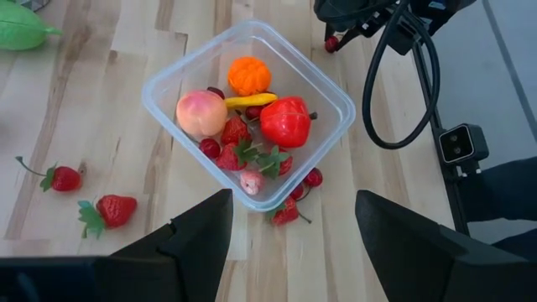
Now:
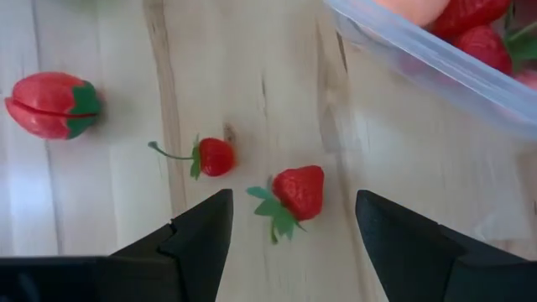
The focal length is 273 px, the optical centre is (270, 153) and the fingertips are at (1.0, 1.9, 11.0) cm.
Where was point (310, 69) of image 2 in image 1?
[150, 142]
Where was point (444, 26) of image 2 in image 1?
[221, 137]
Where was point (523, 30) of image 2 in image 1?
[250, 148]
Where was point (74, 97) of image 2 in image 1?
out of view
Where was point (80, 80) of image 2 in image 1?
out of view
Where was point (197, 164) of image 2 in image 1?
[48, 181]
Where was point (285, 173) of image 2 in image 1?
[109, 196]
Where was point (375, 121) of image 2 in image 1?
[182, 181]
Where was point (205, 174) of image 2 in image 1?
[52, 188]
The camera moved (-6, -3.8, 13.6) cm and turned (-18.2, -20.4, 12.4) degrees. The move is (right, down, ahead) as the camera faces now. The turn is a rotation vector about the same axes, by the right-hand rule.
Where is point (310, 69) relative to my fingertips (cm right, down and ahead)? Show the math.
Same point in image 1: (150, 142)
Lens distortion: small
Corrected for the turn = (150, 142) rotated by (18.2, 20.4, -12.4) degrees = (242, 71)
Parallax in x = 242 - 310 = -68 px
Pixels from centre = 242 - 270 = -28 px
Depth = (focal length × move right - pixels from centre × move ahead) / parallax = (273 × (-6) - (-28) × 13.6) / (-68) = (-1638 - (-380.8)) / (-68) = -1257.2 / (-68) = 18.5 cm
Right of the camera = (x - centre x) × depth / focal length = (310 - 270) × 18.5 / 273 = 2.7 cm
Down from the camera = (y - centre y) × depth / focal length = (69 - 153) × 18.5 / 273 = -5.7 cm
Offset = (right, down, depth) - fingertips = (2.7, -5.7, 18.5) - (1.0, 1.9, 11.0) = (1.7, -7.6, 7.5) cm
Would closing now pinch that exact spot? no
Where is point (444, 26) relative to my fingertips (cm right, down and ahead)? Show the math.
Same point in image 1: (221, 137)
Lens distortion: small
Corrected for the turn = (221, 137) rotated by (18.2, 20.4, -12.4) degrees = (307, 46)
Parallax in x = 307 - 444 = -137 px
Pixels from centre = 307 - 270 = 37 px
Depth = (focal length × move right - pixels from centre × move ahead) / parallax = (273 × (-6) - 37 × 13.6) / (-137) = (-1638 - 503.2) / (-137) = -2141.2 / (-137) = 15.6 cm
Right of the camera ≈ 10.1 cm
Down from the camera ≈ -7.4 cm
Offset = (right, down, depth) - fingertips = (10.1, -7.4, 15.6) - (1.0, 1.9, 11.0) = (9.1, -9.3, 4.6) cm
Would closing now pinch that exact spot? no
